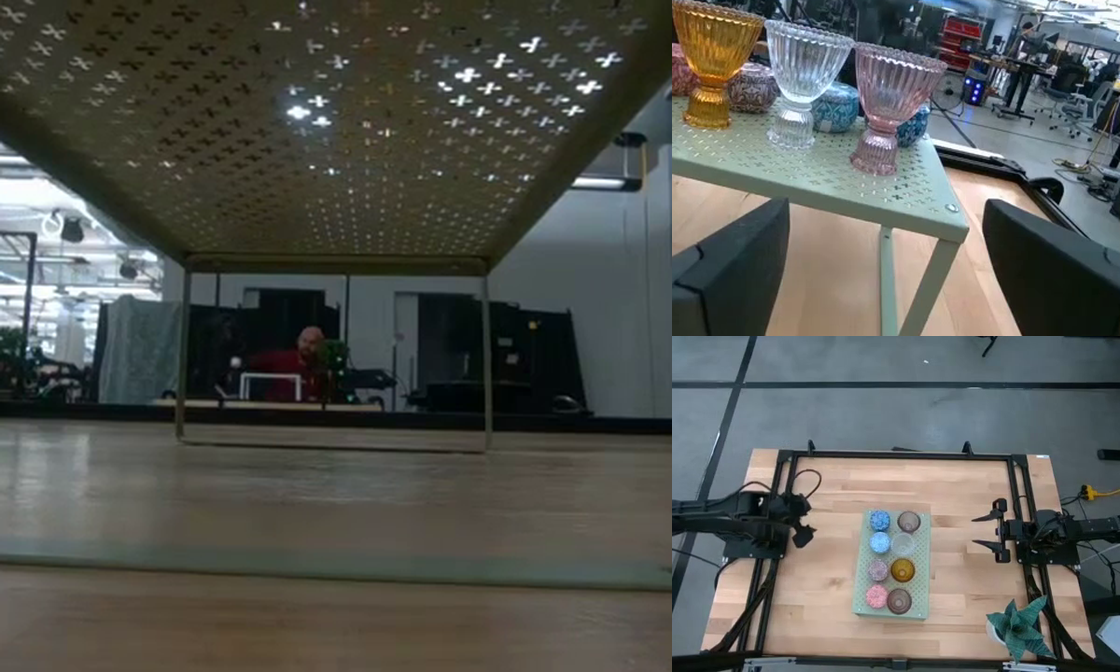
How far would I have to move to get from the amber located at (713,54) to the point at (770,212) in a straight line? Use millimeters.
210 millimeters
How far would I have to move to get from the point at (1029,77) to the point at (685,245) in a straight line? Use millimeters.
4587 millimeters
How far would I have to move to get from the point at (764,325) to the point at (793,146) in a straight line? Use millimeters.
218 millimeters
